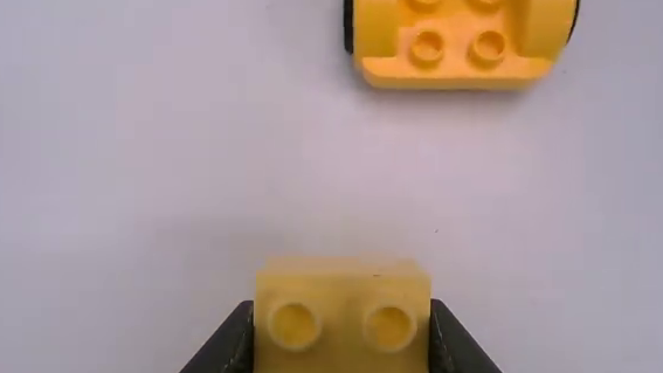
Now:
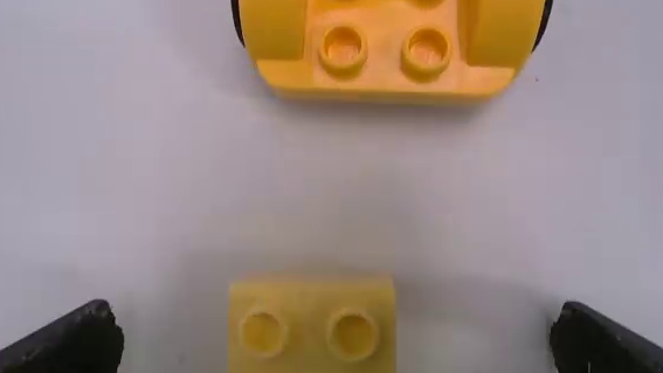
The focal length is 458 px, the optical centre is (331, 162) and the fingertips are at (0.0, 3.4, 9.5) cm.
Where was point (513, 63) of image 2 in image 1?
[552, 55]
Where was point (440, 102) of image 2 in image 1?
[497, 85]
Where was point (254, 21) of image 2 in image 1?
[364, 28]
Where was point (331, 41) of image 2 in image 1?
[418, 42]
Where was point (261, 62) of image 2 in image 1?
[366, 59]
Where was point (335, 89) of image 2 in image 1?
[421, 77]
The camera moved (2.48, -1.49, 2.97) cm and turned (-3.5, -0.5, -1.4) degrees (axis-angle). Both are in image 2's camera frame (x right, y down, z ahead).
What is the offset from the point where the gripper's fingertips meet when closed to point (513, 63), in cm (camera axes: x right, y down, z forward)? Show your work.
In image 1: (552, 55)
Lens distortion: small
With the camera's turn undone = (552, 55) rotated by (3.5, 0.5, 1.4) degrees = (564, 30)
Shift in x = 564 - 513 = 51 px
Pixels from centre = 564 - 331 = 233 px
Depth = (focal length × move right - pixels from centre × move ahead) / shift = (458 × 2.48 - 233 × 2.97) / 51 = (1135.84 - 692.01) / 51 = 443.83 / 51 = 8.7 cm
Right of the camera = (x - centre x) × depth / focal length = (513 - 331) × 8.7 / 458 = 3.5 cm
Down from the camera = (y - centre y) × depth / focal length = (63 - 162) × 8.7 / 458 = -1.9 cm
From the fingertips = (right, down, depth) - fingertips = (3.5, -1.9, 8.7) - (0.0, 3.4, 9.5) = (3.5, -5.3, -0.8) cm
Is that point where the fingertips would close? no
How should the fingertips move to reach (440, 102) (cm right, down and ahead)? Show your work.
In image 1: (497, 85)
Lens distortion: small
With the camera's turn undone = (497, 85) rotated by (3.5, 0.5, 1.4) degrees = (506, 60)
Shift in x = 506 - 440 = 66 px
Pixels from centre = 506 - 331 = 175 px
Depth = (focal length × move right - pixels from centre × move ahead) / shift = (458 × 2.48 - 175 × 2.97) / 66 = (1135.84 - 519.75) / 66 = 616.09 / 66 = 9.3 cm
Right of the camera = (x - centre x) × depth / focal length = (440 - 331) × 9.3 / 458 = 2.2 cm
Down from the camera = (y - centre y) × depth / focal length = (102 - 162) × 9.3 / 458 = -1.2 cm
From the fingertips = (right, down, depth) - fingertips = (2.2, -1.2, 9.3) - (0.0, 3.4, 9.5) = (2.2, -4.6, -0.2) cm
Is that point where the fingertips would close? no
